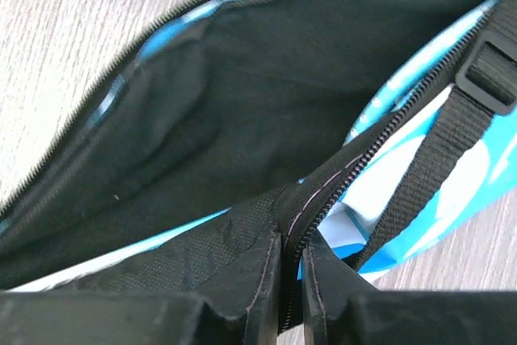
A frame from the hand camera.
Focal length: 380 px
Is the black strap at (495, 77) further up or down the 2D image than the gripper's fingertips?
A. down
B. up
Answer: B. up
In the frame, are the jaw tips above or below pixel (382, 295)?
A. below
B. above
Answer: B. above
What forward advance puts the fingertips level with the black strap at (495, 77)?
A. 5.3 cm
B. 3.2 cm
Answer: B. 3.2 cm
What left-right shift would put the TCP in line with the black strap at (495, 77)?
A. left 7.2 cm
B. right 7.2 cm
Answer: B. right 7.2 cm
